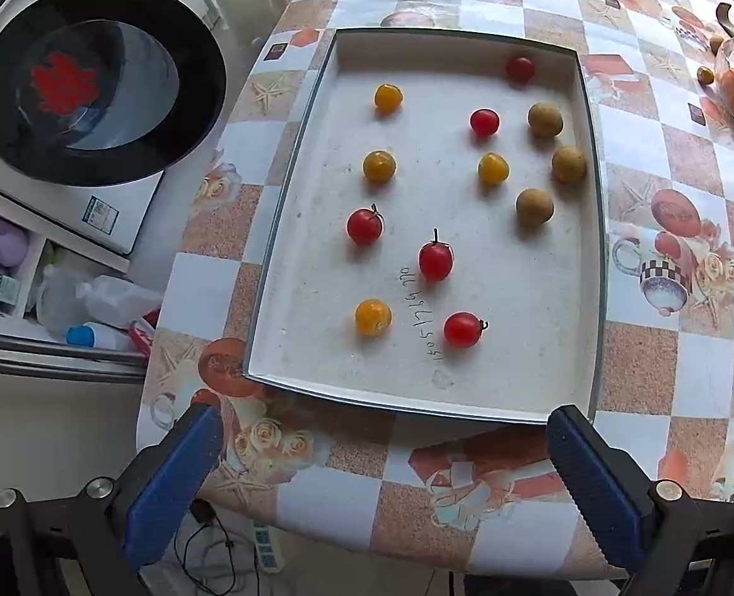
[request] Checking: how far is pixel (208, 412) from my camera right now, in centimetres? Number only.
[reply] 10.1
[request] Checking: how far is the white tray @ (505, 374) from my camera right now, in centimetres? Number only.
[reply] 22.7
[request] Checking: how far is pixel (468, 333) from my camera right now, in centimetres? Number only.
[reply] 22.1
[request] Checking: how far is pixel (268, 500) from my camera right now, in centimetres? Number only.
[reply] 23.2
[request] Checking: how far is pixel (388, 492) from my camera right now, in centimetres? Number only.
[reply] 22.1
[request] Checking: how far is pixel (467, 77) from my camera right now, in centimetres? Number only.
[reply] 27.9
